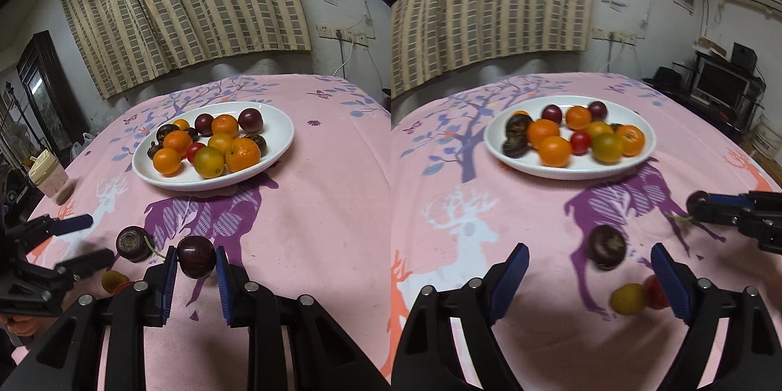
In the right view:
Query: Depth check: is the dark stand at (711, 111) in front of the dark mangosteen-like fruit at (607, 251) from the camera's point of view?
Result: No
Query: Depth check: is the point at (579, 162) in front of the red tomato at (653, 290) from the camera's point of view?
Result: No
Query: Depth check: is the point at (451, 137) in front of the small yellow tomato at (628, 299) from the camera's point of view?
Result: No
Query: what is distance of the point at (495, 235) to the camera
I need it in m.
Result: 0.162
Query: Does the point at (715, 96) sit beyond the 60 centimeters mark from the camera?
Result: Yes
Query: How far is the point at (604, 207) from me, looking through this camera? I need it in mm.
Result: 194
